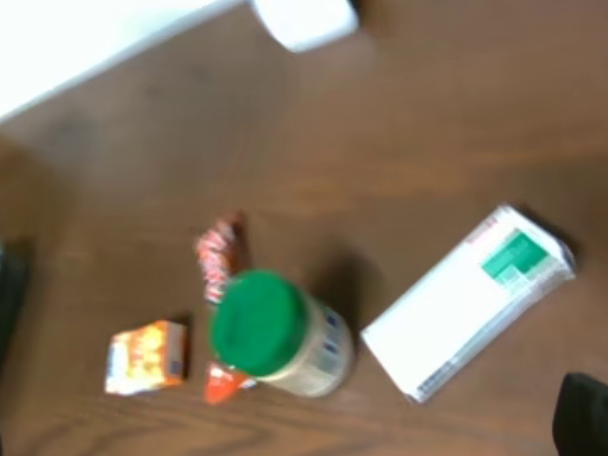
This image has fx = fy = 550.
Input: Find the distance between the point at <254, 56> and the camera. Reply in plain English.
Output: The distance between the lens and the point at <254, 56> is 61.2 cm.
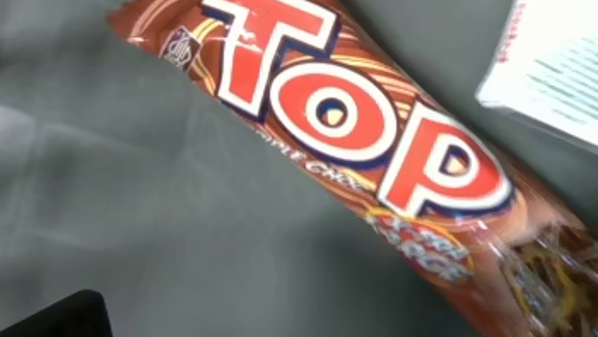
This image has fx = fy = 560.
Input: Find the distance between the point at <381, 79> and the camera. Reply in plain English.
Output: The distance between the lens and the point at <381, 79> is 13.4 cm.
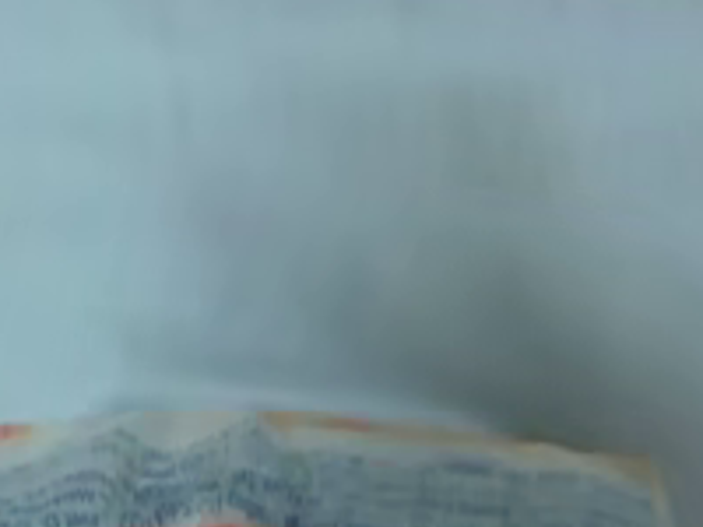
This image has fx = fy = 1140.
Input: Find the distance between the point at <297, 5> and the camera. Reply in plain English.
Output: The distance between the lens and the point at <297, 5> is 18.2 cm.
